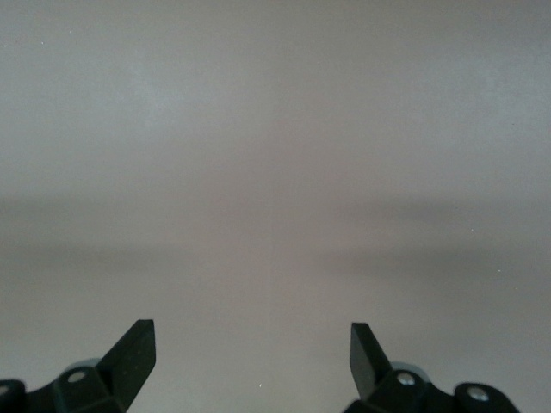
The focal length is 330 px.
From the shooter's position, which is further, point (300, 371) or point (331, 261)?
point (300, 371)

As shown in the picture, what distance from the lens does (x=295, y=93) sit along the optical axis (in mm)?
468

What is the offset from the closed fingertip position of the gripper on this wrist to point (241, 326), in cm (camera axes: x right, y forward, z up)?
(-4.9, 38.1, -13.5)

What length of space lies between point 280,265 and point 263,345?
0.471 ft

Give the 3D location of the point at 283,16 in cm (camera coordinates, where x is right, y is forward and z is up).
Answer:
(0.8, 44.9, 26.0)

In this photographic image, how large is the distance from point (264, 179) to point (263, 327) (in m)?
0.242

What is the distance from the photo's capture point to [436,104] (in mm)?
463

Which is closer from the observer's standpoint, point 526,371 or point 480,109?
point 480,109

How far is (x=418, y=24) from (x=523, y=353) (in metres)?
0.529

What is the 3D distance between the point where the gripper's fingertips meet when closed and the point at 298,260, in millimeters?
356

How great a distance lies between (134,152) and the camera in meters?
0.496

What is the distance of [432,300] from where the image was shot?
1.705 feet

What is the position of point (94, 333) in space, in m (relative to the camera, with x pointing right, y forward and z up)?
(-0.311, 0.560, -0.213)

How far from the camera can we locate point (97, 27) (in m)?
0.463

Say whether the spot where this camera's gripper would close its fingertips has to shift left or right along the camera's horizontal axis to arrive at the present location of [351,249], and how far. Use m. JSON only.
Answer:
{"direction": "right", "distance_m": 0.124}

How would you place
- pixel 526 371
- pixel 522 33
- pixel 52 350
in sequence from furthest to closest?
1. pixel 52 350
2. pixel 526 371
3. pixel 522 33

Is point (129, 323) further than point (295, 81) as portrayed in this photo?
Yes

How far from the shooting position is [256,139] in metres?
0.483

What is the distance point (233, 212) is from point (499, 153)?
0.395 metres

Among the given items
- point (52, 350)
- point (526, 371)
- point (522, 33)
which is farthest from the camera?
point (52, 350)

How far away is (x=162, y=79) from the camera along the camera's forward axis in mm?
473

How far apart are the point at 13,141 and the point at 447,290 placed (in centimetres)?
70.4

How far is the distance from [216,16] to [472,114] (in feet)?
1.245

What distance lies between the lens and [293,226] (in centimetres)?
50.7

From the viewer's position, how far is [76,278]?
541 mm

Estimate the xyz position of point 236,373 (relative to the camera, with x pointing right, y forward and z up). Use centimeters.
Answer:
(-7.0, 56.3, -28.2)

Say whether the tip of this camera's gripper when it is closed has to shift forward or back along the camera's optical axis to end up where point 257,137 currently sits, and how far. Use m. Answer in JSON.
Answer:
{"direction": "forward", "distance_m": 0.319}
